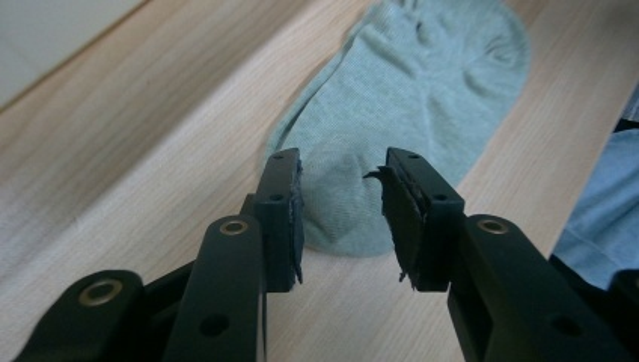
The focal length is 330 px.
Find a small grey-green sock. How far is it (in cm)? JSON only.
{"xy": [416, 89], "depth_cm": 15.2}
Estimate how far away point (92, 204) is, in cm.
11.4
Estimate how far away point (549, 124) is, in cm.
18.4
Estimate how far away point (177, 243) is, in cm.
12.0
